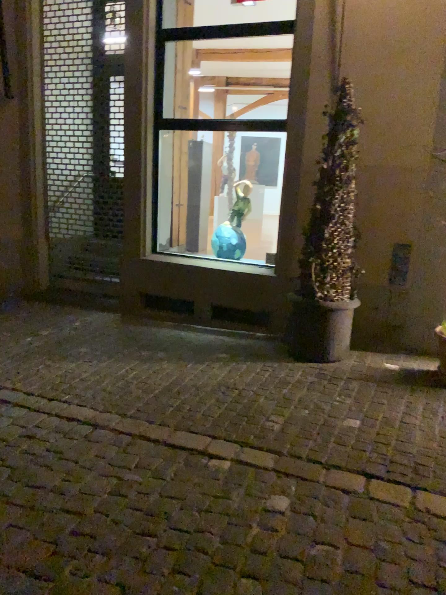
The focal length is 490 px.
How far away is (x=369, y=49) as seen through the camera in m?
4.04

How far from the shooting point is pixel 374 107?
161 inches

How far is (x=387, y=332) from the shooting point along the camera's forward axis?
4363mm

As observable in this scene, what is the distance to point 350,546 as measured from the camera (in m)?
2.02

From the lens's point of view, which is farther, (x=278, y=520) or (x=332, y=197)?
(x=332, y=197)

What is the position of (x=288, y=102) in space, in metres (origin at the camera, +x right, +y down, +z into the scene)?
(0.59, -1.69, 4.41)

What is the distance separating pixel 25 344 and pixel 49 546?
9.05ft

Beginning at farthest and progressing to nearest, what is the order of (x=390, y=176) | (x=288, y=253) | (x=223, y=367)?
1. (x=288, y=253)
2. (x=390, y=176)
3. (x=223, y=367)

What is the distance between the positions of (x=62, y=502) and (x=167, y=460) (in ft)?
1.91

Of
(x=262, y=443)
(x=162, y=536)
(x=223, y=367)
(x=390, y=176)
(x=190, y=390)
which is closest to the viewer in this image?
(x=162, y=536)

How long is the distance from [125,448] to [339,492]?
118 cm

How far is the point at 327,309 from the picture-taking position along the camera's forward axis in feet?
12.9

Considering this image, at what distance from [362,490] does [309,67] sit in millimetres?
3456

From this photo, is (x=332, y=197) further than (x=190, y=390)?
Yes

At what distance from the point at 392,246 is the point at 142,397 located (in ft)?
8.08

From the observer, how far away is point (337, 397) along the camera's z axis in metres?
3.35

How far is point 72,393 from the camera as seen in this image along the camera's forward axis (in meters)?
3.44

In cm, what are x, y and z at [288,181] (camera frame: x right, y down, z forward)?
(61, -102, 458)

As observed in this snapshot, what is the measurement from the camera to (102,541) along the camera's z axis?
201cm

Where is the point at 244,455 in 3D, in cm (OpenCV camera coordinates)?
(12, 90, 268)

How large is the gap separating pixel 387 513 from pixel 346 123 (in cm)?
276

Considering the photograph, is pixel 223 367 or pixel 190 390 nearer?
pixel 190 390

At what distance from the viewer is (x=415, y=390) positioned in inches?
136
